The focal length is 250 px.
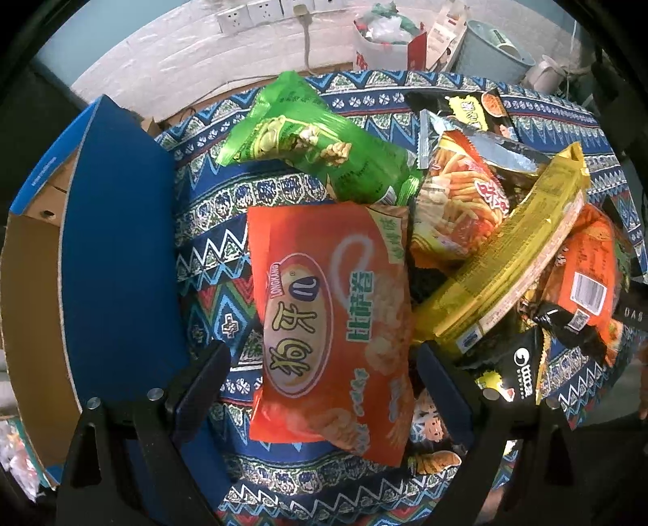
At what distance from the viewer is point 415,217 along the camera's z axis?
0.438 ft

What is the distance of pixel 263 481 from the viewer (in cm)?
12.6

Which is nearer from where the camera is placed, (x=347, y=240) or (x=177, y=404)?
(x=177, y=404)

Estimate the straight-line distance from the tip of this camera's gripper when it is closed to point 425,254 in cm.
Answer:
7.3

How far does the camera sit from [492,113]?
0.132m

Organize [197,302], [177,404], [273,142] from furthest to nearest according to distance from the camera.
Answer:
1. [197,302]
2. [273,142]
3. [177,404]

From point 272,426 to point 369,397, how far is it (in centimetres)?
5.1

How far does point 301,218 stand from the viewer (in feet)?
0.423

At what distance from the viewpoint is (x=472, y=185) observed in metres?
0.121

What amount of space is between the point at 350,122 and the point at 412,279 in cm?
9.6

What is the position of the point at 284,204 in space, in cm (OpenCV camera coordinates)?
(-2.4, -4.2, 14.9)

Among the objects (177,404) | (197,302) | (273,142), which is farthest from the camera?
(197,302)

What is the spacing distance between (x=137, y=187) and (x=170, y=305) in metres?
0.082

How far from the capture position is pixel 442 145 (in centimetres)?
12.7

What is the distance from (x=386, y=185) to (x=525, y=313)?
0.116 m

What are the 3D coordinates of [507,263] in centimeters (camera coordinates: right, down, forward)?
(10.1, -0.5, 10.9)

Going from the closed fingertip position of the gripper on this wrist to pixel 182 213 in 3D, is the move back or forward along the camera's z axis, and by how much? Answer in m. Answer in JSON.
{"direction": "forward", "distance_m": 0.031}

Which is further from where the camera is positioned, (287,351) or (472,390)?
(287,351)

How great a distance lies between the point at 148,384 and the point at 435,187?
0.196 meters

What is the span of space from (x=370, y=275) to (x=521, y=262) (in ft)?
0.288

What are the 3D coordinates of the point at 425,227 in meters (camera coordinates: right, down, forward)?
(0.057, -0.025, 0.129)

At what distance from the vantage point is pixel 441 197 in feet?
0.410

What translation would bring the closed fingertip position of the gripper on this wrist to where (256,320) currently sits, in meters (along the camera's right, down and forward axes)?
(-0.039, -0.006, 0.009)

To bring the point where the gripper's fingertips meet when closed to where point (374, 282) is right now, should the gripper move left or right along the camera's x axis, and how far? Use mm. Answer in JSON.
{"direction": "right", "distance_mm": 24}

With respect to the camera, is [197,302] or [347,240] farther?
[197,302]

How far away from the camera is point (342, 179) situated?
0.125 m

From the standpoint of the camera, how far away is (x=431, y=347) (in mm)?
94
